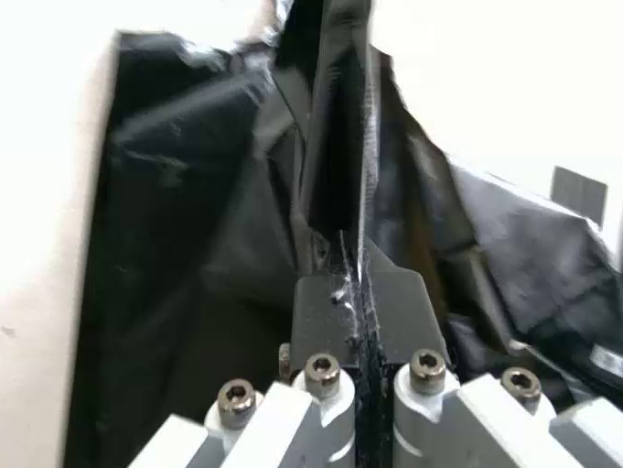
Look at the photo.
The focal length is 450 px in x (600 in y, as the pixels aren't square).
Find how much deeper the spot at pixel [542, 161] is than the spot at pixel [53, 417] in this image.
about 32.1 centimetres
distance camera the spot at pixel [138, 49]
about 31.3 centimetres
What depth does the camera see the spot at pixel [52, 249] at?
about 30.4 centimetres
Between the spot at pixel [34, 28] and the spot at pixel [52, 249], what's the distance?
about 10.8 centimetres
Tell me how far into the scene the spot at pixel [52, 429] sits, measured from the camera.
about 31.7 centimetres
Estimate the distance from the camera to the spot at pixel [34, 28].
about 28.4 centimetres
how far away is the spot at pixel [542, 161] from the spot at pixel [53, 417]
about 63.2 centimetres
